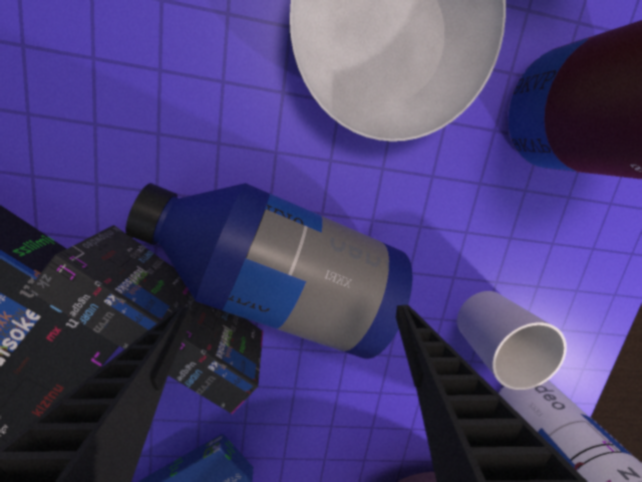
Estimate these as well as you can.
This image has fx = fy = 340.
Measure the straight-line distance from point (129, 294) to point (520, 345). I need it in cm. 25.6
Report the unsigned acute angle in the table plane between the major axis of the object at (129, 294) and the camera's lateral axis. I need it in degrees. 43
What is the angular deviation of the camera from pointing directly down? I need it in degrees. 18
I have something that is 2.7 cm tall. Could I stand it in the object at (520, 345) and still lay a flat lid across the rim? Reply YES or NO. YES.
